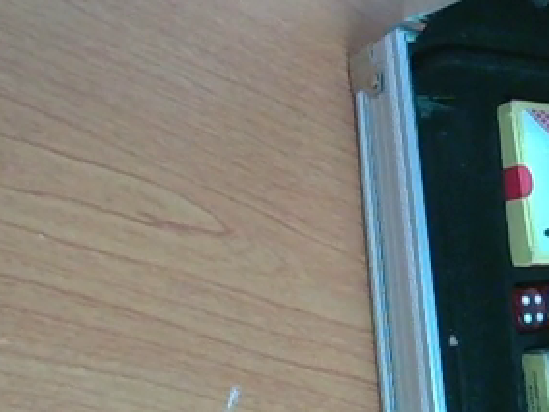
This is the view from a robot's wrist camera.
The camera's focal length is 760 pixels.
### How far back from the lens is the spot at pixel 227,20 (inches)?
10.6

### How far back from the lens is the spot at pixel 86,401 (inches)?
9.0

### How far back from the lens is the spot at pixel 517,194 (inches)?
11.4

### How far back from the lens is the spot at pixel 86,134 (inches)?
9.4

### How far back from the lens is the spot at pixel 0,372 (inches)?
8.6

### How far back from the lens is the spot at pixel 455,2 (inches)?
10.3

